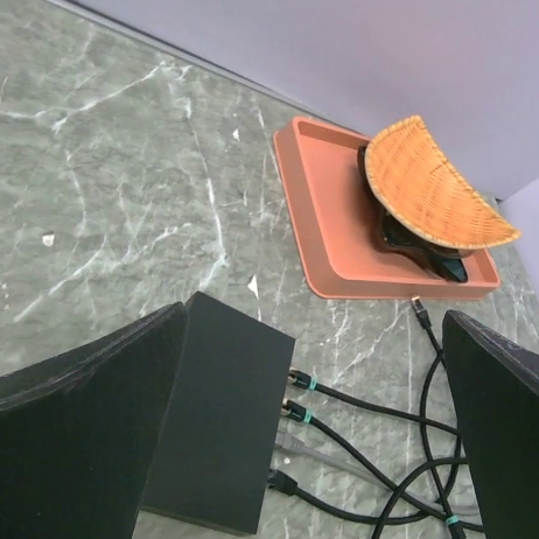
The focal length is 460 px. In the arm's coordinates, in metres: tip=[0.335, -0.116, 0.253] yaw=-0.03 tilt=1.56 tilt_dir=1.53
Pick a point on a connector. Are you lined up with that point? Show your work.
Connector: at (279, 482)
Going straight down, the gripper lands at: (103, 469)
Gap right in the picture: about 0.126 m
Gap up in the picture: about 0.009 m, ignoring height (the point only appears below the landing spot because of the viewpoint)
Picture right, in the arm's axes = (cos(yaw), sin(yaw)) = (cos(-0.03), sin(-0.03)) = (1.000, -0.030)
Picture up, in the arm's axes = (-sin(yaw), cos(yaw)) = (0.030, 1.000)
Move = gap right * picture right + gap up * picture up = 0.126 * (1.000, -0.030) + 0.009 * (0.030, 1.000) = (0.126, 0.005) m
Goal = tip + move = (0.335, -0.116) + (0.126, 0.005) = (0.461, -0.111) m
Length of the move = sqrt(0.126^2 + 0.005^2) = 0.126 m
Lined up (within 0.02 m)? 0.126 >= 0.02, so no
